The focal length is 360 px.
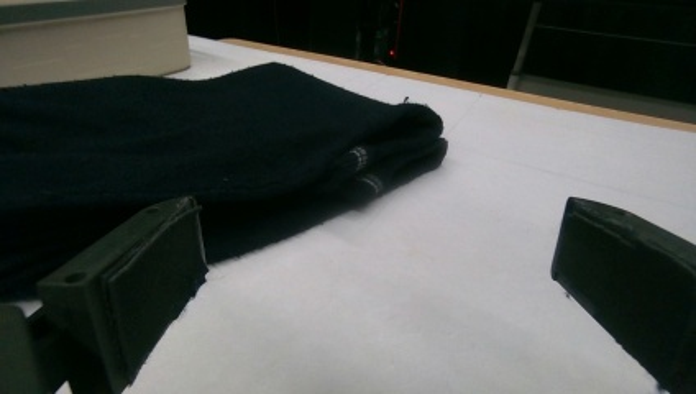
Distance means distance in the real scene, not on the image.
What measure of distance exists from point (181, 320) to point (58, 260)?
0.073 metres

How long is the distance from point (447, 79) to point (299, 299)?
42.9 centimetres

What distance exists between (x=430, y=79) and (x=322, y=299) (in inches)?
16.19

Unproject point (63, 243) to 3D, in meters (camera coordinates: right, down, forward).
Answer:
(-0.137, 0.023, 0.170)

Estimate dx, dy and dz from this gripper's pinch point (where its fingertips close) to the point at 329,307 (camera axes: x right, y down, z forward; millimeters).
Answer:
(-17, 44, 49)

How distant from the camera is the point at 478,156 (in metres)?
0.286

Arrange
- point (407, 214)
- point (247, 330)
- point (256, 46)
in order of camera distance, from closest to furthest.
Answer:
point (247, 330) < point (407, 214) < point (256, 46)

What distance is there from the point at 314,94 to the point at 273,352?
234 mm

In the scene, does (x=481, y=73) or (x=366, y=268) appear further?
(x=481, y=73)

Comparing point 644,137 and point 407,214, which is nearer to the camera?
point 407,214

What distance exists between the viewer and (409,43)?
6.093 feet

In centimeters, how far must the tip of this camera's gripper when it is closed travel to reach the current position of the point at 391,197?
12.4

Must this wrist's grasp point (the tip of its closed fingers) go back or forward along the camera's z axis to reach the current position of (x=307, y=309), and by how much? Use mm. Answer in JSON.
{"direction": "forward", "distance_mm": 48}

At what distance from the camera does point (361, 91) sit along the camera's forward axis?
15.97 inches

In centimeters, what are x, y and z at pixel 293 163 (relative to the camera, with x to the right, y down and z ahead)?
(-3.4, -2.1, 22.5)

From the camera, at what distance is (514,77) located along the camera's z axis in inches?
59.54

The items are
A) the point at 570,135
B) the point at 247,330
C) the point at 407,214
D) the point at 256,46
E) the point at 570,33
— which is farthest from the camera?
the point at 570,33

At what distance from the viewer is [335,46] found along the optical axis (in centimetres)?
160.6

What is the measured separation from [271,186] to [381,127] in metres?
0.085

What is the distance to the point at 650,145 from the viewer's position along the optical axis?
31.5cm

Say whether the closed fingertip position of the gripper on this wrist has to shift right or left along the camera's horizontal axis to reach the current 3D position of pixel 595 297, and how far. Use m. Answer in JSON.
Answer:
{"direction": "right", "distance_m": 0.047}

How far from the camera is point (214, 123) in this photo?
0.901 feet

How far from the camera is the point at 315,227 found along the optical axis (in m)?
0.208

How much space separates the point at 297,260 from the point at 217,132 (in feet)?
0.434

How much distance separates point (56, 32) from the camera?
32.7cm

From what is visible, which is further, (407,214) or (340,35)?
(340,35)

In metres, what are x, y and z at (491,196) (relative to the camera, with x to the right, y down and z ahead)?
(0.097, 0.000, 0.240)
